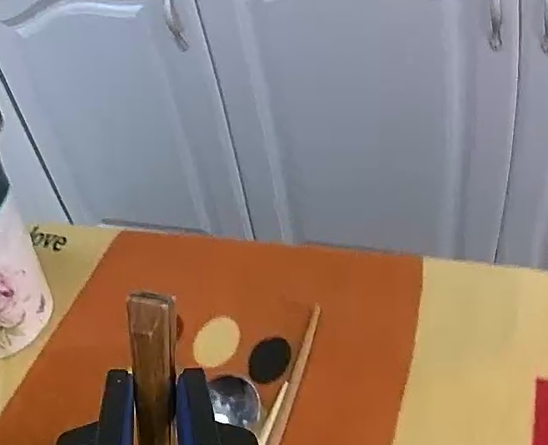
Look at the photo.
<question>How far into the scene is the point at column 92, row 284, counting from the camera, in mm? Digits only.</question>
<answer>399</answer>
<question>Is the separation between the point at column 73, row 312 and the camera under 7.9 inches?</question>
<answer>nope</answer>
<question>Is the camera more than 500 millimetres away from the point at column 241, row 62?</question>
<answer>yep</answer>
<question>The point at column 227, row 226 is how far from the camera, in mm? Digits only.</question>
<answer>976</answer>
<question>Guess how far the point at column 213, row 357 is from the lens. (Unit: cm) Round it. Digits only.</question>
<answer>33</answer>
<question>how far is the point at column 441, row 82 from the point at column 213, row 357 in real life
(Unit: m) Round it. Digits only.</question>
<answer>0.51</answer>
